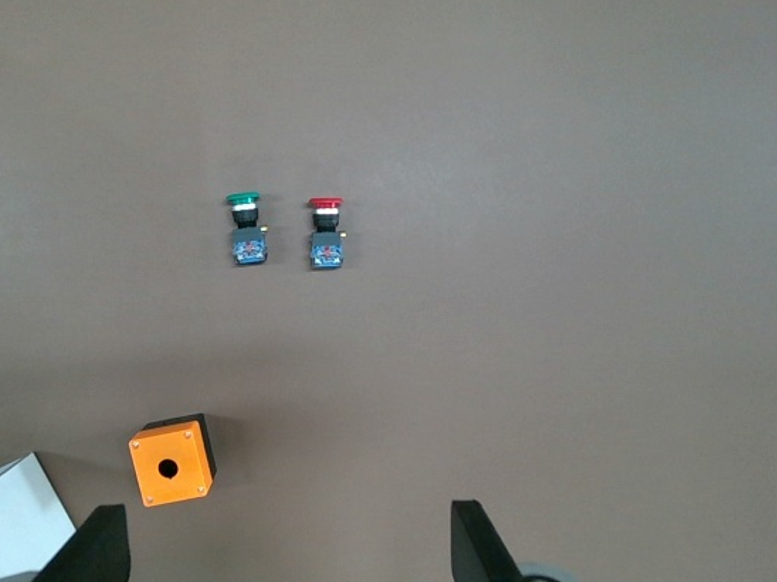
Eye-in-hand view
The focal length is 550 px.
Prompt: How far off is the orange box from whoever took this picture in millimetres?
Response: 601

Prompt: Set the gripper width for the orange box: how wide is it in millimetres?
Response: 84

